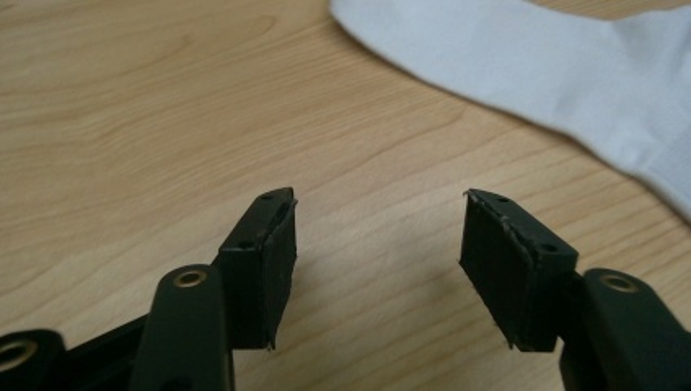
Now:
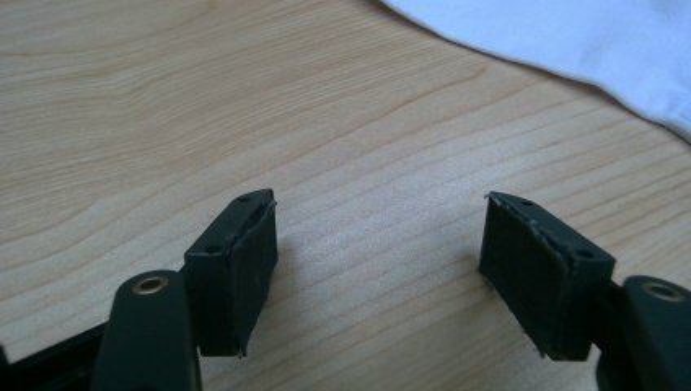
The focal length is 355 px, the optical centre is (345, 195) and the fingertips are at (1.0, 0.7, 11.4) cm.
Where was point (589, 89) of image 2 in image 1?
[561, 137]
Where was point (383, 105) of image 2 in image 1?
[358, 153]
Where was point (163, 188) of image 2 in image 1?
[130, 246]
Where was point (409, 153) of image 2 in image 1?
[386, 206]
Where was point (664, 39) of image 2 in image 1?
[635, 88]
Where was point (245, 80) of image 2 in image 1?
[218, 125]
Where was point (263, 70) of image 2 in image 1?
[237, 114]
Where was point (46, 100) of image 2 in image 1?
[10, 146]
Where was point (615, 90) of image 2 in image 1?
[587, 140]
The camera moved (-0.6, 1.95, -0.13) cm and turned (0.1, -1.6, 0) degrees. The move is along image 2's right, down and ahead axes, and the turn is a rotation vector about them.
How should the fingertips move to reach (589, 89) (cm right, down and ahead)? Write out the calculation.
Same point in image 1: (561, 137)
Lens distortion: small
Corrected for the turn = (561, 137) rotated by (-0.1, 1.6, 0) degrees = (575, 137)
Parallax in y = 137 - 89 = 48 px
Pixels from centre = 137 - 195 = -58 px
Depth = (focal length * move down - pixels from centre * move ahead) / parallax = (355 * 1.95 - (-58) * (-0.13)) / 48 = (692.25 - 7.54) / 48 = 684.71 / 48 = 14.3 cm
Right of the camera = (x - centre x) * depth / focal length = (589 - 345) * 14.3 / 355 = 9.8 cm
Down from the camera = (y - centre y) * depth / focal length = (89 - 195) * 14.3 / 355 = -4.3 cm
From the fingertips = (right, down, depth) - fingertips = (9.8, -4.3, 14.3) - (1.0, 0.7, 11.4) = (8.8, -5.0, 2.9) cm
Is that point where the fingertips would close? no
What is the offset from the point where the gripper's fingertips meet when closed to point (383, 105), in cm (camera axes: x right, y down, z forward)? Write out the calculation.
Same point in image 1: (358, 153)
Lens distortion: small
Corrected for the turn = (358, 153) rotated by (-0.1, 1.6, 0) degrees = (368, 154)
Parallax in y = 154 - 105 = 49 px
Pixels from centre = 154 - 195 = -41 px
Depth = (focal length * move down - pixels from centre * move ahead) / parallax = (355 * 1.95 - (-41) * (-0.13)) / 49 = (692.25 - 5.33) / 49 = 686.92 / 49 = 14.0 cm
Right of the camera = (x - centre x) * depth / focal length = (383 - 345) * 14.0 / 355 = 1.5 cm
Down from the camera = (y - centre y) * depth / focal length = (105 - 195) * 14.0 / 355 = -3.5 cm
From the fingertips = (right, down, depth) - fingertips = (1.5, -3.5, 14.0) - (1.0, 0.7, 11.4) = (0.5, -4.2, 2.6) cm
Is that point where the fingertips would close? no
